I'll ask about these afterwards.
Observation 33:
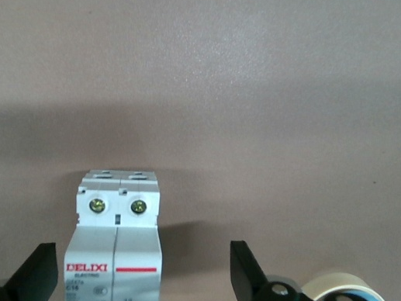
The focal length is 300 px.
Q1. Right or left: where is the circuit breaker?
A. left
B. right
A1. A.

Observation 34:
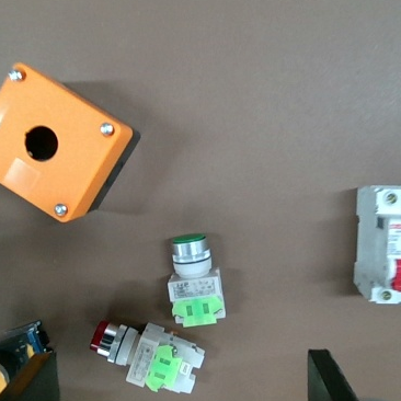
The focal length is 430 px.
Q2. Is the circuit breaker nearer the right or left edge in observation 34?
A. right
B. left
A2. A.

